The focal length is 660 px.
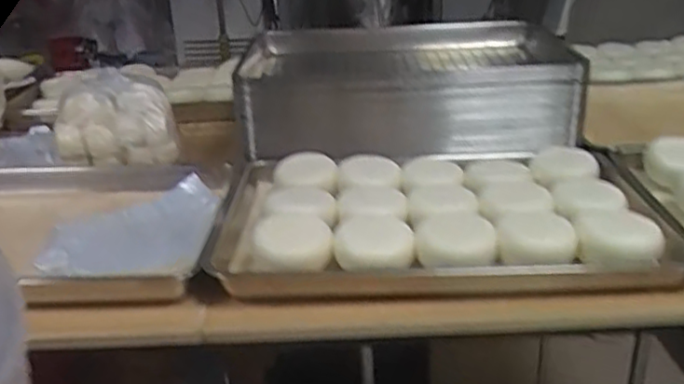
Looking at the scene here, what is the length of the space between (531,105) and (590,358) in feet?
2.17

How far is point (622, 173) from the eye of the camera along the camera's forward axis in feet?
3.48

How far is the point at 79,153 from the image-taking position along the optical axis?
3.824 ft

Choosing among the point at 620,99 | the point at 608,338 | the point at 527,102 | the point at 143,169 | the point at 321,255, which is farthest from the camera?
the point at 620,99

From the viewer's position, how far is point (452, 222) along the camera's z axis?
90.6 centimetres

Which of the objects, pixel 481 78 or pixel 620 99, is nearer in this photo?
pixel 481 78

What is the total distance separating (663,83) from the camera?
1634 mm

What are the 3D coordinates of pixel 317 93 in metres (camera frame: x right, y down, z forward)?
(-0.050, -0.197, 1.330)

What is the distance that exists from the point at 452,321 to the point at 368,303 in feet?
0.33

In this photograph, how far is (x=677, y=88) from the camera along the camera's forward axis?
1.61 m

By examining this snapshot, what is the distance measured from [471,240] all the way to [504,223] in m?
0.05

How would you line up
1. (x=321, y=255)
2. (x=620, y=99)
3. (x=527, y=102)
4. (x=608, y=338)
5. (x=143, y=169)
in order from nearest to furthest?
(x=321, y=255) < (x=527, y=102) < (x=143, y=169) < (x=608, y=338) < (x=620, y=99)

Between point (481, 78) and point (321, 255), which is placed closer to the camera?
point (321, 255)

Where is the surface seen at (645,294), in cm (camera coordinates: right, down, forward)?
(34.7, 11.7, 75.9)

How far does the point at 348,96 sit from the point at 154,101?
0.36 meters

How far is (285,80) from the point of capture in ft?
4.88

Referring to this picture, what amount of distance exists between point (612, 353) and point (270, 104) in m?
0.89

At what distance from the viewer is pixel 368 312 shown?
795 millimetres

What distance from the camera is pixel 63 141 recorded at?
1.17m

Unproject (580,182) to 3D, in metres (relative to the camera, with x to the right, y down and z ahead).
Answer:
(0.353, -0.014, 0.982)

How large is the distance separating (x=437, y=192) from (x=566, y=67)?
1.056ft

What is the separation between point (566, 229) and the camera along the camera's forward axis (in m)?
0.79

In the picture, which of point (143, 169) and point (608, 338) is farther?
point (608, 338)
